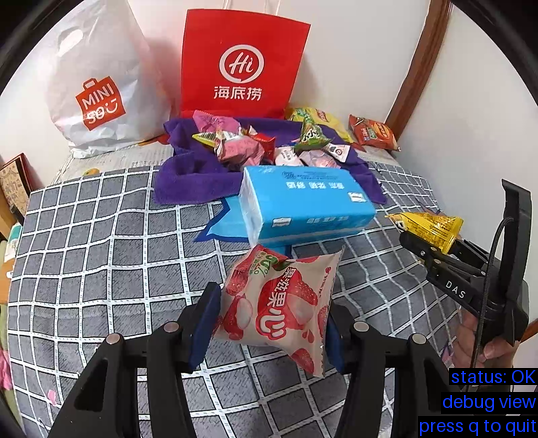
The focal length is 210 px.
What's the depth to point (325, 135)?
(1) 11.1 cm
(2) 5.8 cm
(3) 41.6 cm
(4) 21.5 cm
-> 3
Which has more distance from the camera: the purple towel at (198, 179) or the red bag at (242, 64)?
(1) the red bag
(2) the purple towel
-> 1
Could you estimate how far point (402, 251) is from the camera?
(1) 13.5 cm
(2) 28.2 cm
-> 2
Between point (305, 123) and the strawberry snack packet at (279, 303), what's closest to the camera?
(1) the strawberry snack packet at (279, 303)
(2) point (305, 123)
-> 1
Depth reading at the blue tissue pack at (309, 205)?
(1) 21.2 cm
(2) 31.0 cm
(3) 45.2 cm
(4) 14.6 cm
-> 1
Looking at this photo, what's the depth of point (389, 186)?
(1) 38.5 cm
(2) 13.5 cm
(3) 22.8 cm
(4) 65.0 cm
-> 1
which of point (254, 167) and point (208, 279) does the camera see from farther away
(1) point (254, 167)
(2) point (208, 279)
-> 1
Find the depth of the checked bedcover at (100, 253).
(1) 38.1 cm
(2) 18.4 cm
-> 2
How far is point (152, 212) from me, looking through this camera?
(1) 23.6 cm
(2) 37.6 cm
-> 1
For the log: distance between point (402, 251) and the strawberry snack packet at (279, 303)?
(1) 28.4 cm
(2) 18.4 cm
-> 1
